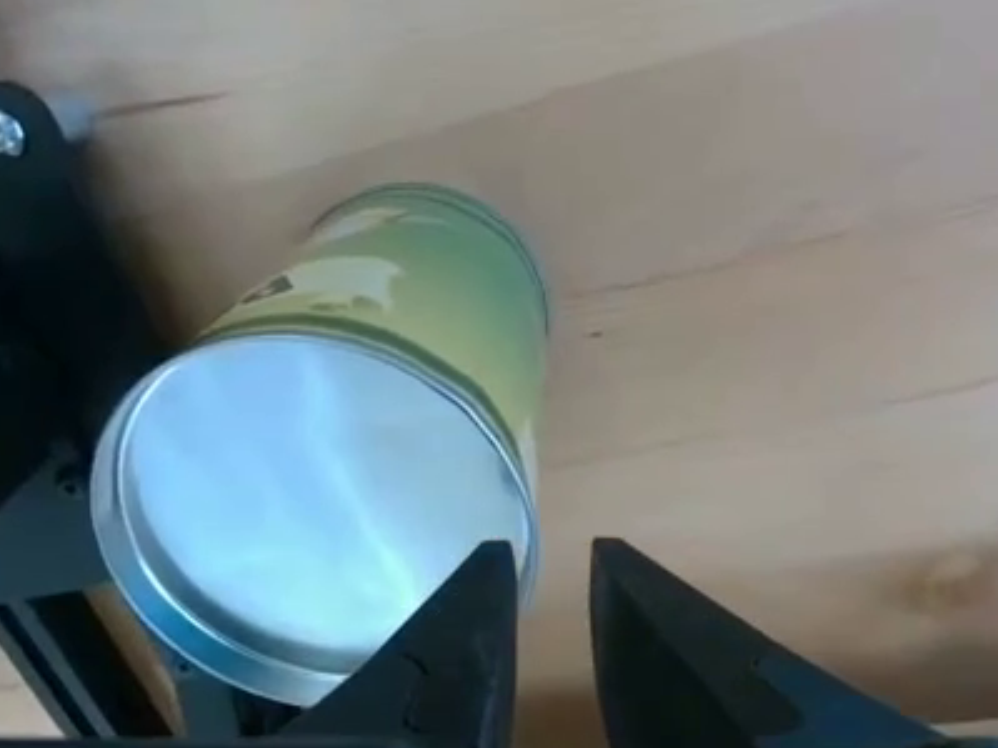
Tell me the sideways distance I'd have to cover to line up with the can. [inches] left by 1.3 inches
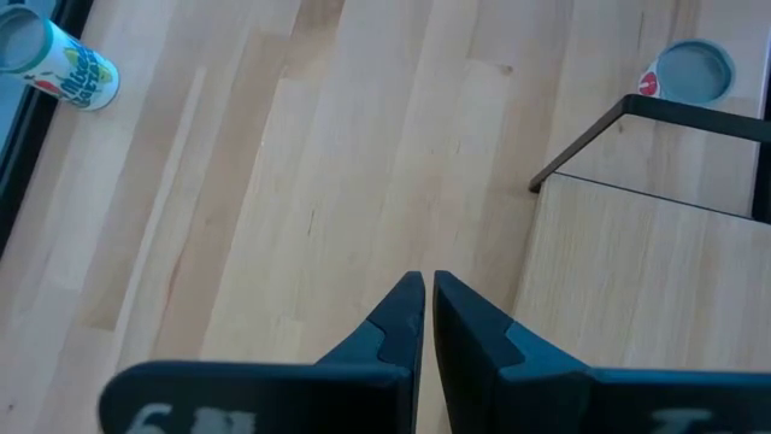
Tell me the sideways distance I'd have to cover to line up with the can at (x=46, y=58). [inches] left by 12.7 inches
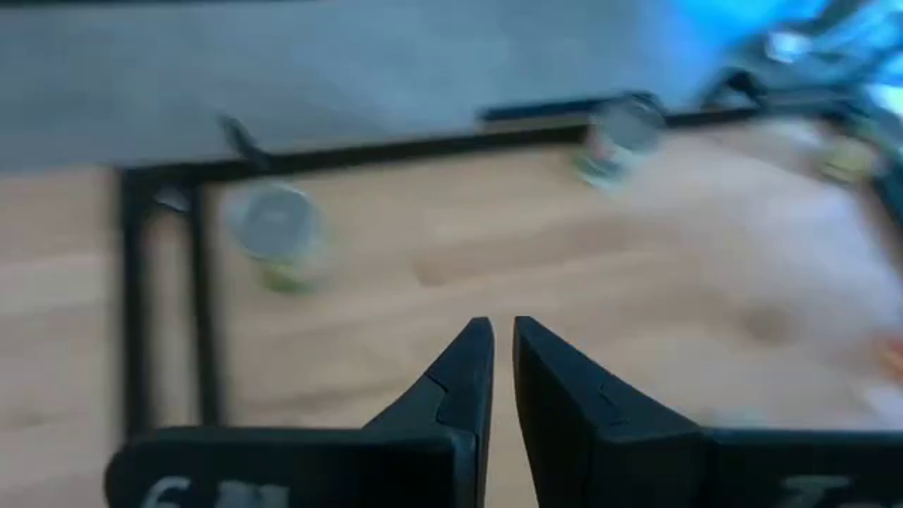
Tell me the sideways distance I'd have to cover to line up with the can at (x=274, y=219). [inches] left by 6.0 inches
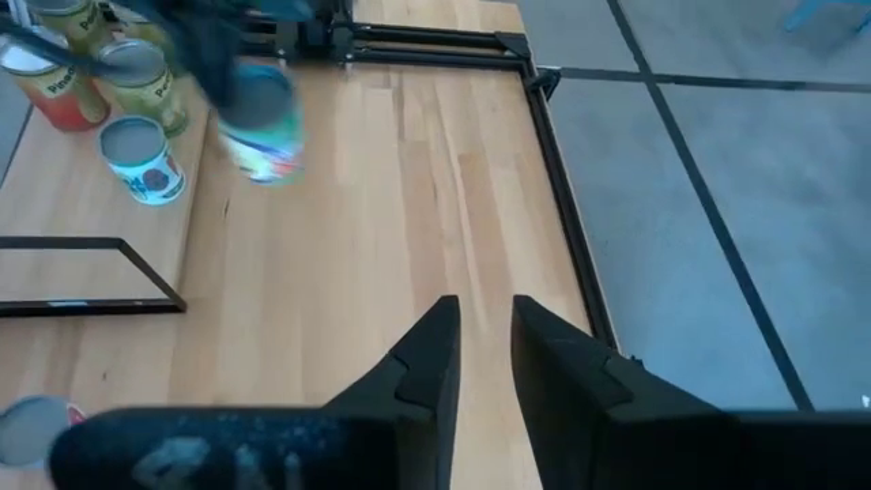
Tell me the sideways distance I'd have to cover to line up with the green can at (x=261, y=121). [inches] left by 5.6 inches
